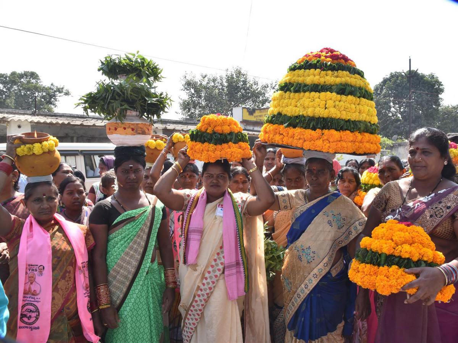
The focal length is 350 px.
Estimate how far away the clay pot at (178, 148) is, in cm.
437.9
